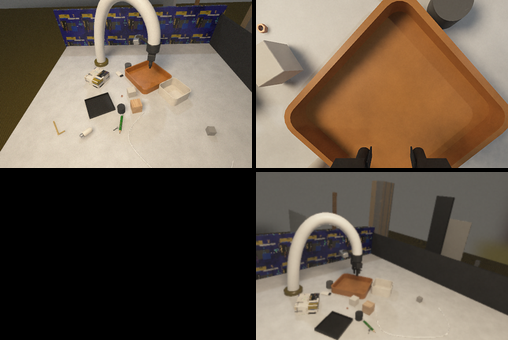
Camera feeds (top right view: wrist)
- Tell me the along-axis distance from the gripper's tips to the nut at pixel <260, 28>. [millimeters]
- The forward offset of the nut at pixel <260, 28> from the gripper's fingertips along the gripper's pointing direction is 94 millimeters.
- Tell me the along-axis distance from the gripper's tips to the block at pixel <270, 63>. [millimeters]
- The forward offset of the block at pixel <270, 63> from the gripper's fingertips along the gripper's pointing direction is 56 millimeters.
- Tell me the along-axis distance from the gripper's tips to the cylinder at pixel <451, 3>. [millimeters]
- The forward offset of the cylinder at pixel <451, 3> from the gripper's fingertips along the gripper's pointing direction is 50 millimeters.
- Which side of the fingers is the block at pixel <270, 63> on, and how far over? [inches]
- The TCP must translate sideways to align with the block at pixel <270, 63>, by 5.1 inches left.
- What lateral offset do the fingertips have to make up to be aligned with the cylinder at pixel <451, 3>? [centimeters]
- Relative to the jaws, the side-to-side position of the cylinder at pixel <451, 3> is 5.8 centimeters right.
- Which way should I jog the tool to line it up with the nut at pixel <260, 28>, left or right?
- To bring the tool in line with the nut at pixel <260, 28>, nudge it left.
